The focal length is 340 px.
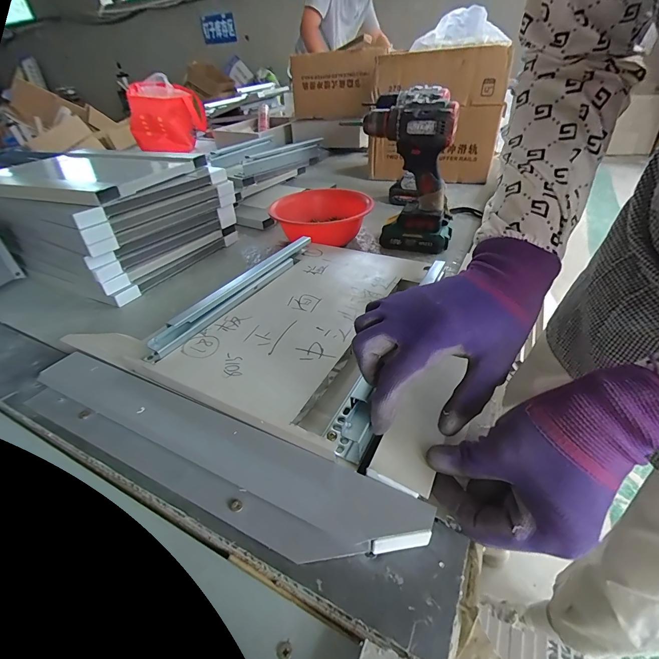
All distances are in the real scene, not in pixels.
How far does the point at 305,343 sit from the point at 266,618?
0.731 ft

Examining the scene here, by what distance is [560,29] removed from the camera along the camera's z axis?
27.1 centimetres

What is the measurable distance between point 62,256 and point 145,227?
119mm

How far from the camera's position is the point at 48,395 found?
0.351 metres

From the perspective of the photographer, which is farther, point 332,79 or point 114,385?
point 332,79

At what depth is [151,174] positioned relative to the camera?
19.70 inches

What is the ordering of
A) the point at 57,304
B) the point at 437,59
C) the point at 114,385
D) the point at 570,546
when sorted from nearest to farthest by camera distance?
the point at 570,546, the point at 114,385, the point at 57,304, the point at 437,59

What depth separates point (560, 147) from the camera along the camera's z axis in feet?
0.874

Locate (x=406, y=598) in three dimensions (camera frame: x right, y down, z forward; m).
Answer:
(0.048, 0.167, 0.212)

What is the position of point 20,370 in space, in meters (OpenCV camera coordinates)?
(-0.349, 0.047, 0.388)

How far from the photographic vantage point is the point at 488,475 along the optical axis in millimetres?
227

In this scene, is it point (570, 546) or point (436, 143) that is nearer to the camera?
point (570, 546)

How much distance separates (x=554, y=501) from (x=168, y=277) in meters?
0.560

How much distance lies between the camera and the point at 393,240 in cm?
62.6

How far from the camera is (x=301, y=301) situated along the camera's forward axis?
0.434 metres

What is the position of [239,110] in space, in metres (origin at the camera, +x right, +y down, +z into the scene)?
(-0.363, -0.879, 1.376)

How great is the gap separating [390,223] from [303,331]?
366 millimetres

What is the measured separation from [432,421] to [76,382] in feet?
1.157

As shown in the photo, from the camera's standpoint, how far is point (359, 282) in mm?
473

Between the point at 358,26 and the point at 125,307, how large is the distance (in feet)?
8.398

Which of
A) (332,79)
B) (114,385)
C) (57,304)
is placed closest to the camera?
(114,385)

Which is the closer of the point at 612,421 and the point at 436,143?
the point at 612,421

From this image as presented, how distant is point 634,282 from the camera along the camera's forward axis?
1.322 ft
